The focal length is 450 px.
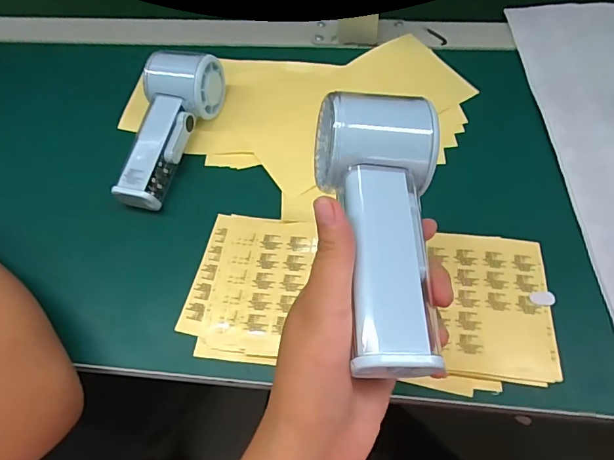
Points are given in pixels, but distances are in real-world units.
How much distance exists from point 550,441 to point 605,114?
0.80 meters

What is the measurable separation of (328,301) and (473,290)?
0.586ft

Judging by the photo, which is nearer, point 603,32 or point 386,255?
point 386,255

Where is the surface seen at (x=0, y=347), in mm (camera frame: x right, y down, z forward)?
(-187, 72, 275)

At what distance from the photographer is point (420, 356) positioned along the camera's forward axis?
0.19m

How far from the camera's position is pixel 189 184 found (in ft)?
1.33

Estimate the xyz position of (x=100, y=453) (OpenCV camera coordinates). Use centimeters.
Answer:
(-23.9, 25.9, 52.0)

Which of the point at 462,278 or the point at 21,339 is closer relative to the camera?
the point at 21,339

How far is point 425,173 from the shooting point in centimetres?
23.7

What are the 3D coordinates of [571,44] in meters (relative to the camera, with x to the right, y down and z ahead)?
(0.267, -0.188, 0.454)

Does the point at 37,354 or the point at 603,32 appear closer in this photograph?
the point at 37,354

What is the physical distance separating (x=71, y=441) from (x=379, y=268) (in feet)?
1.50

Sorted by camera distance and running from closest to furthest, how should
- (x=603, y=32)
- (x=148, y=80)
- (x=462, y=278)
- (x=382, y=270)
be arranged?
(x=382, y=270), (x=462, y=278), (x=148, y=80), (x=603, y=32)

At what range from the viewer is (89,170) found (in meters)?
0.45

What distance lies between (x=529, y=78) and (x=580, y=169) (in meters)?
0.11

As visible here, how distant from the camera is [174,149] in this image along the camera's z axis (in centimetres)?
39.6

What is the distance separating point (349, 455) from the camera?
204 mm

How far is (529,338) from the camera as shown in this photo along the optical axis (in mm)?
317

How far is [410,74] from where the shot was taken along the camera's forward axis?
1.481ft

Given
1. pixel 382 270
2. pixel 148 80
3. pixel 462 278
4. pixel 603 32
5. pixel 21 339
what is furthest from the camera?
pixel 603 32

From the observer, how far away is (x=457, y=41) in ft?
1.55

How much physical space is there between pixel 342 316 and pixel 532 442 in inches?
39.07

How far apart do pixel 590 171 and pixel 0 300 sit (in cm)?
46.0
